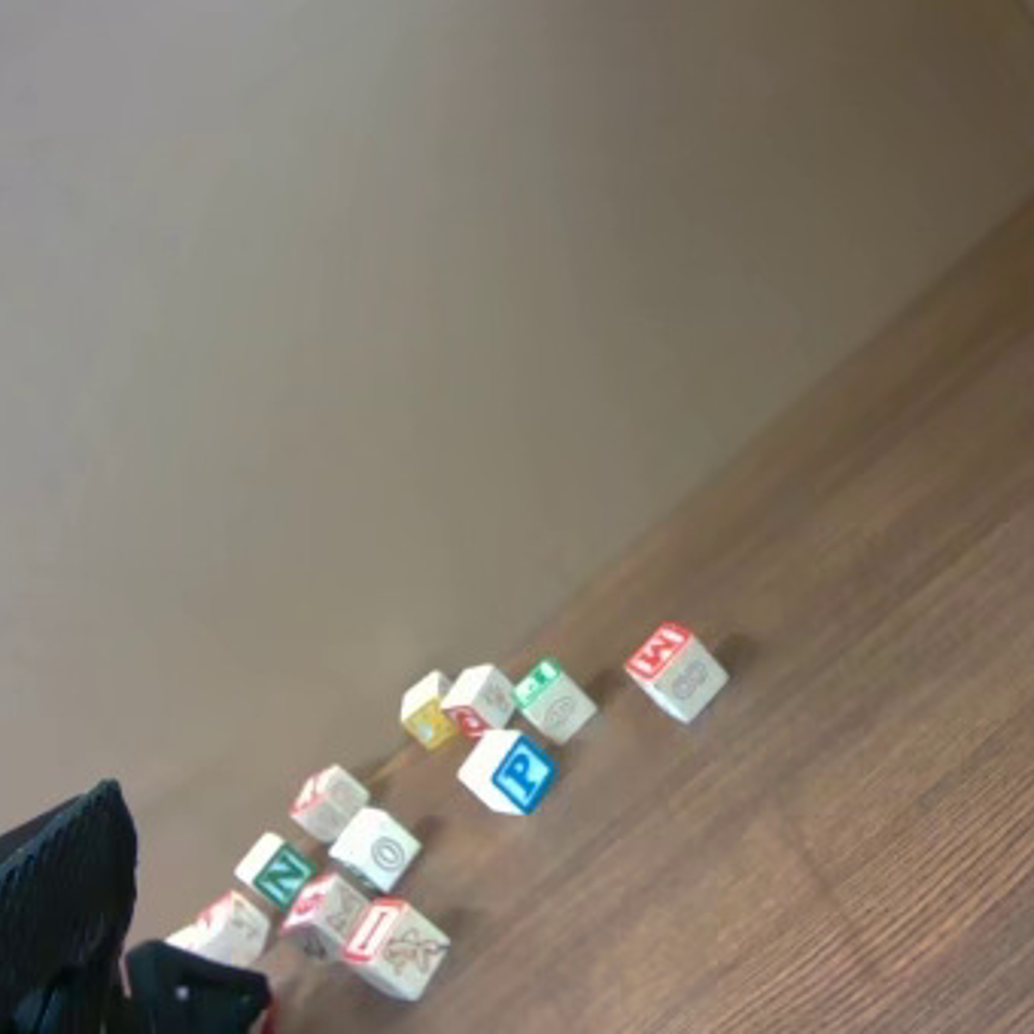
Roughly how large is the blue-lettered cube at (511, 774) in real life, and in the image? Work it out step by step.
True size ~ 4.1 cm
Endpoints: (475, 750), (544, 796)
Apparent size = sqrt((544 - 475)**2 + (796 - 750)**2) = 83 px
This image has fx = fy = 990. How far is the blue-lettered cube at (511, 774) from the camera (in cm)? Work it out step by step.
Depth = focal length * true size / apparent size = 990 * 4.1 / 83 = 48.9 cm
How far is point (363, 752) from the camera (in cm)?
64.2
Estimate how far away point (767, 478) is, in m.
0.602
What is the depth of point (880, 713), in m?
0.379
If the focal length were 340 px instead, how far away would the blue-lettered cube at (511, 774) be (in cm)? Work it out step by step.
Depth = focal length * true size / apparent size = 340 * 4.1 / 83 = 16.8 cm
